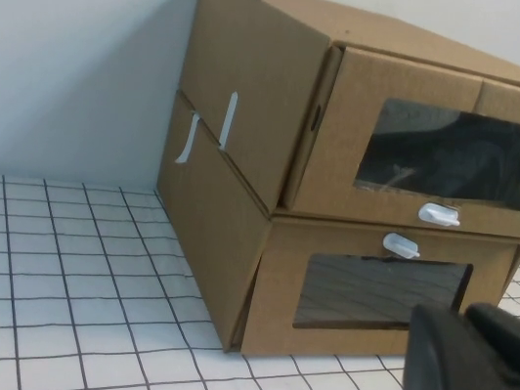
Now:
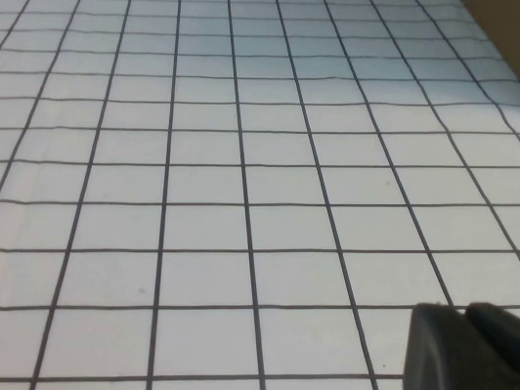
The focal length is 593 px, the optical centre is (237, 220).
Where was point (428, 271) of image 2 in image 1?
out of view
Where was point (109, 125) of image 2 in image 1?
out of view
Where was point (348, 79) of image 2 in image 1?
[66, 325]
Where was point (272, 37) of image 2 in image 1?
out of view
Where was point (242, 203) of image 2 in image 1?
out of view
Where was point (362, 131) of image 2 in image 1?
[71, 388]
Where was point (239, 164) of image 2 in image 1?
out of view
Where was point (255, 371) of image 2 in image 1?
out of view
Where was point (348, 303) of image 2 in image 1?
out of view
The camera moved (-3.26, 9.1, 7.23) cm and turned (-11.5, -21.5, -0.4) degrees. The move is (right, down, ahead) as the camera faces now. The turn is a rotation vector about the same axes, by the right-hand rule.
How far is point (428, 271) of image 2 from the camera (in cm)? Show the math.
In image 1: out of view, so can't triangulate
Depth by eye ≈ 30.3 cm
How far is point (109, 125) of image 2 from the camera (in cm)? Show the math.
In image 1: out of view, so can't triangulate
Depth by eye ≈ 40.0 cm
